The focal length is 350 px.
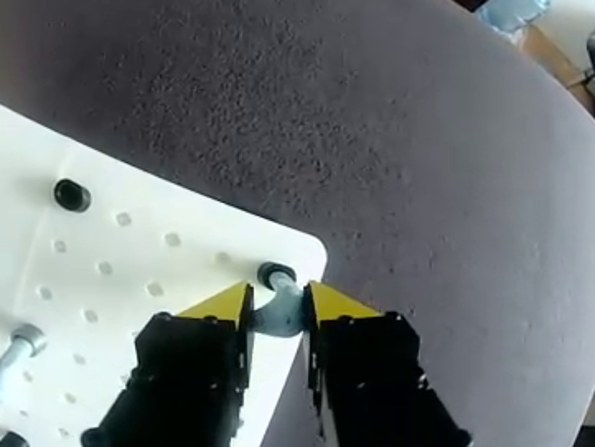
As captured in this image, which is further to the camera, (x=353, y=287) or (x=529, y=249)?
(x=529, y=249)

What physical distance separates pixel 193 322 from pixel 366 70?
0.462 feet

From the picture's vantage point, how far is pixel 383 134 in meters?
0.16

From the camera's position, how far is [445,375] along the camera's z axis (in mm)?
165

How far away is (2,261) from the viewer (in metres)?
0.10

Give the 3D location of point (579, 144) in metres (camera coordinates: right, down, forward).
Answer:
(0.250, -0.055, 0.228)

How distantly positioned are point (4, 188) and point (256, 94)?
115 mm

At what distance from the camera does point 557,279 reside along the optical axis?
0.665 ft

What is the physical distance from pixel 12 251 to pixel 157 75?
0.312 feet

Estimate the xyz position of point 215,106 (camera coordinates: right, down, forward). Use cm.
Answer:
(-3.4, -4.8, 13.6)

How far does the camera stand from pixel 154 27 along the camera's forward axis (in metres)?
0.13

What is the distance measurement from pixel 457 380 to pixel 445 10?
22.9cm

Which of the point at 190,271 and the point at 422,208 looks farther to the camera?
the point at 422,208

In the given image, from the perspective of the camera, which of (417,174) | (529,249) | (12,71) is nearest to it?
(12,71)

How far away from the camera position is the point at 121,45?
12.3cm

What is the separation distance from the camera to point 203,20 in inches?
5.32

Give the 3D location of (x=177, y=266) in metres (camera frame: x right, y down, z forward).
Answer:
(-0.043, 0.017, 0.122)

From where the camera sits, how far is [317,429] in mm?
141

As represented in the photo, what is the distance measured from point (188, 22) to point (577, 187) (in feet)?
1.00

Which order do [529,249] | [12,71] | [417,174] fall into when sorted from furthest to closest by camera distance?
[529,249], [417,174], [12,71]

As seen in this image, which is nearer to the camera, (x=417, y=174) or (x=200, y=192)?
(x=200, y=192)

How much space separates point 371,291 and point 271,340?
5.0 cm

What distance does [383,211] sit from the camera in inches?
6.20
